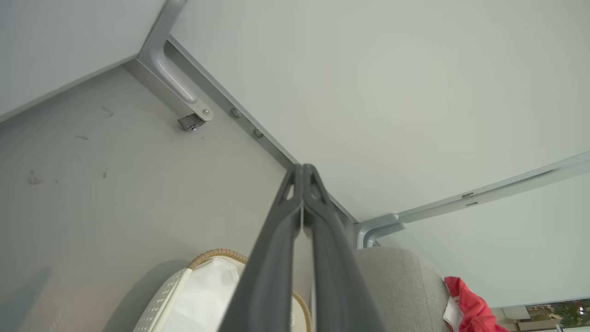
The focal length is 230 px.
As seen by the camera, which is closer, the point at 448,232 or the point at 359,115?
the point at 359,115

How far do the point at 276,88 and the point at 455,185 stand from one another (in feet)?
2.130

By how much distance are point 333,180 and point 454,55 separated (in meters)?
0.496

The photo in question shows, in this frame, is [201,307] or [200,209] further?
[200,209]

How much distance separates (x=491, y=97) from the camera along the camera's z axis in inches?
20.79

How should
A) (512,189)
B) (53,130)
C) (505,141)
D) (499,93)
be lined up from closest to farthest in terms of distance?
1. (53,130)
2. (499,93)
3. (505,141)
4. (512,189)

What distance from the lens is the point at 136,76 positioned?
54.5 cm

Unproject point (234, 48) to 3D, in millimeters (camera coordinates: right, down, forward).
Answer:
(-156, -281, 568)

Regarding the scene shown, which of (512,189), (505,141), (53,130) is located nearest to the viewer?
(53,130)

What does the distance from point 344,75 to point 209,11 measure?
35.7 cm

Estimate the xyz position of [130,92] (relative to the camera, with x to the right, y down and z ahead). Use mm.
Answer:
(-391, -155, 516)

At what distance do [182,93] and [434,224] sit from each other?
3.176 feet

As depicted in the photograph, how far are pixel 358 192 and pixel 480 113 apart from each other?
0.429 m

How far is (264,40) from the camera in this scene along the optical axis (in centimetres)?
54.3

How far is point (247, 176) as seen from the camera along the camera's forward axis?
68.7 centimetres

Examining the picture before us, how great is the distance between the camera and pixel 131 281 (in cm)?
37.6

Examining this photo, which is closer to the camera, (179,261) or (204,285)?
(204,285)

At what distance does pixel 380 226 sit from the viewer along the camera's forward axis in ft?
2.946

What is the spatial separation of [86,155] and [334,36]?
22.16 inches

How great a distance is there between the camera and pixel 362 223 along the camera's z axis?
922mm

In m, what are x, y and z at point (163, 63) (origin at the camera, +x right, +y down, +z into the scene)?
(-0.296, -0.212, 0.494)

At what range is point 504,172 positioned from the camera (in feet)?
2.149

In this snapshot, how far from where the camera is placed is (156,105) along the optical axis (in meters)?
0.553
